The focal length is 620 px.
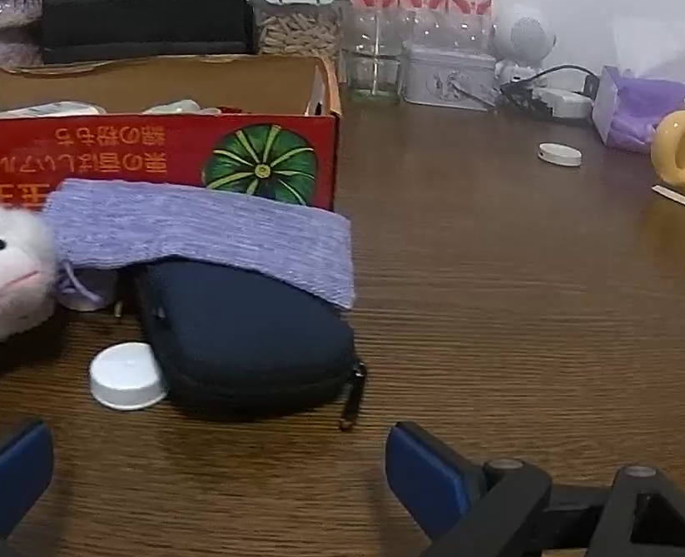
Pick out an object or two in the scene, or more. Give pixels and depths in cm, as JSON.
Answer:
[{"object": "dark blue pouch", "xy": [246, 340], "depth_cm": 19.9}, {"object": "white cap", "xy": [126, 377], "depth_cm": 20.5}, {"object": "purple cloth", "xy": [205, 236], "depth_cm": 24.0}]

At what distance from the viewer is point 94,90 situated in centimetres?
49.5

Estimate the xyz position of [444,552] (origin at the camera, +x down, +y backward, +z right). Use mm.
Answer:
(34, -71, 14)

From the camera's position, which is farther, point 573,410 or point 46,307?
point 573,410

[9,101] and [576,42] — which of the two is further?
[576,42]

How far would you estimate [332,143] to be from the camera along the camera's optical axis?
0.308 meters

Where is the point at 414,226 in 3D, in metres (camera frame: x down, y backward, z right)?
(-0.031, -0.371, 0.043)

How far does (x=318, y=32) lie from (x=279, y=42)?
0.047 m

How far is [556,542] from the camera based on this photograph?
0.299ft

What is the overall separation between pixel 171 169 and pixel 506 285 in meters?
0.182

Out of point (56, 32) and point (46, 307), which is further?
point (56, 32)

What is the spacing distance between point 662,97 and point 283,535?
2.024 ft

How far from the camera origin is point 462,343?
26.3 centimetres

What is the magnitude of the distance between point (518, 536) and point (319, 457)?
0.124 m

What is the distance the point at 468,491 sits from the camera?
104mm

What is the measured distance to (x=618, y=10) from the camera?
76.6cm

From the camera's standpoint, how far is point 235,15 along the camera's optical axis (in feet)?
2.165

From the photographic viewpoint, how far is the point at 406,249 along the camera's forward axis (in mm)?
342
